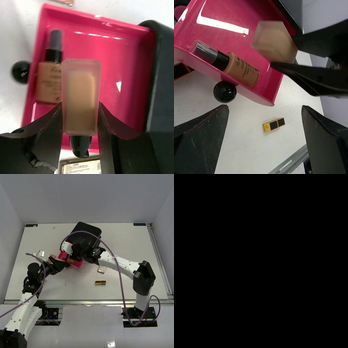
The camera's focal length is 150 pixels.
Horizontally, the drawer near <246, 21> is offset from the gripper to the left.
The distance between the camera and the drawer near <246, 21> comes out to 246 mm.
